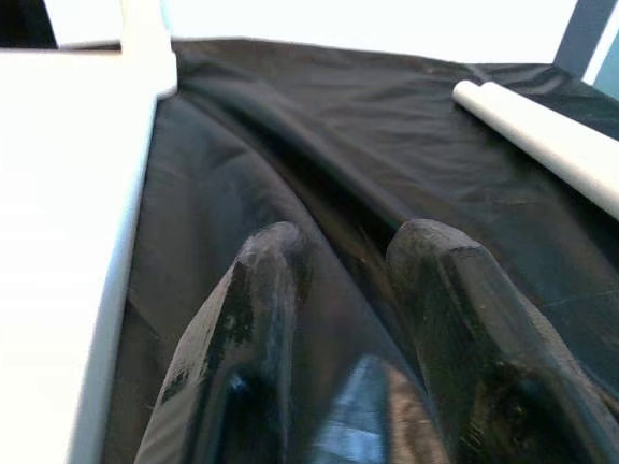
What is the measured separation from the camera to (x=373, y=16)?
599 mm

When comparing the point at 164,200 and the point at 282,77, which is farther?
the point at 282,77

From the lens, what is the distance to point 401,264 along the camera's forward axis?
9.3 centimetres

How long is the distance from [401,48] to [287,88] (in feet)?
0.89

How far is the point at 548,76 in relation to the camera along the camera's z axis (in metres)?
0.58

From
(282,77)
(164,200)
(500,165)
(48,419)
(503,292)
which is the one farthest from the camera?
(282,77)

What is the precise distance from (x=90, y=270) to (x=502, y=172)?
310 mm

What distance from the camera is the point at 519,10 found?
2.058ft

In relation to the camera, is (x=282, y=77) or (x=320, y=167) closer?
(x=320, y=167)

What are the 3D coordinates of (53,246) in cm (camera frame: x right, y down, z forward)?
(-12.9, 0.7, 21.6)

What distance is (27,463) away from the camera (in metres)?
0.13

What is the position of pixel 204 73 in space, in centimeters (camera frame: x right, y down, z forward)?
(-11.0, -16.6, 44.8)

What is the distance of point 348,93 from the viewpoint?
467 millimetres

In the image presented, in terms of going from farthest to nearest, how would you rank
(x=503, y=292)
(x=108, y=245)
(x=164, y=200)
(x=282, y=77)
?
(x=282, y=77), (x=164, y=200), (x=108, y=245), (x=503, y=292)

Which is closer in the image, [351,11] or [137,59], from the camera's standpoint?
[137,59]

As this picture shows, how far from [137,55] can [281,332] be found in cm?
41.2

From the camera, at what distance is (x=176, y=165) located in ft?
1.04

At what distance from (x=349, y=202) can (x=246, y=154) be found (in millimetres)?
90

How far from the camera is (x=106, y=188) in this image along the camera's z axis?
0.26m

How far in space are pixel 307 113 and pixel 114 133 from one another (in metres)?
0.17

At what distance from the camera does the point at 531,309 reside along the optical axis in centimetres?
6.4

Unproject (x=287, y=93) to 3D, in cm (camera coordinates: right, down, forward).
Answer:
(-2.2, -14.1, 43.6)

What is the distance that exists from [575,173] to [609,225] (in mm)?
53
